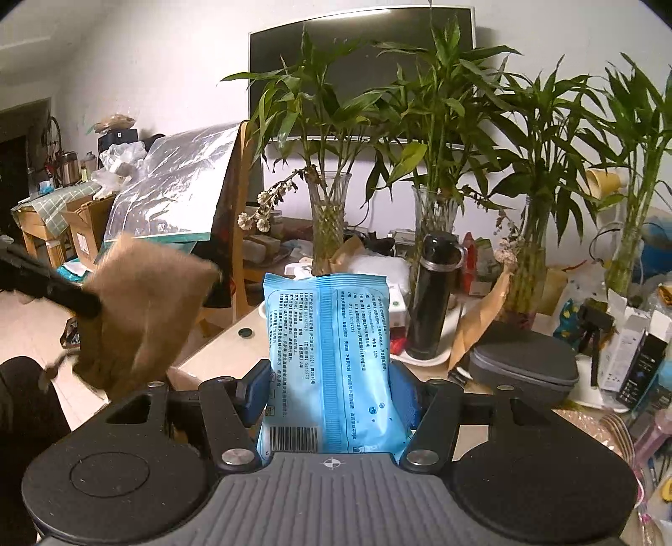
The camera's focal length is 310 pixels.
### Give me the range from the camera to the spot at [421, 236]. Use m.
0.624m

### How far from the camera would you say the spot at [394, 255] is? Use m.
0.995m

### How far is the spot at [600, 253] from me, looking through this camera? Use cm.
79.5cm

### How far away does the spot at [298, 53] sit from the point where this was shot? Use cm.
99.2cm

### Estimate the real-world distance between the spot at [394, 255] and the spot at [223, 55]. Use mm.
1265mm

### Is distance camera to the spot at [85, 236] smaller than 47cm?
no

